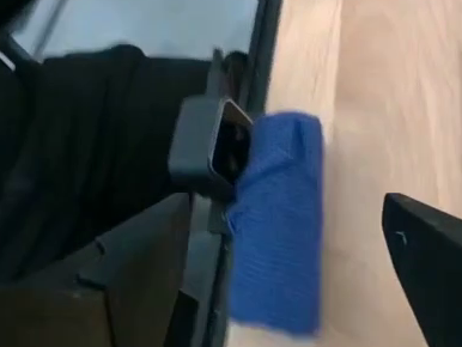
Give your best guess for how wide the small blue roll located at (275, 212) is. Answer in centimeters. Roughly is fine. 4 centimeters or so.
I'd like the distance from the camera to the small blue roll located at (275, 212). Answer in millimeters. 177 millimeters, roughly.
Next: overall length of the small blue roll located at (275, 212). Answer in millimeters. It measures roughly 97 millimeters.
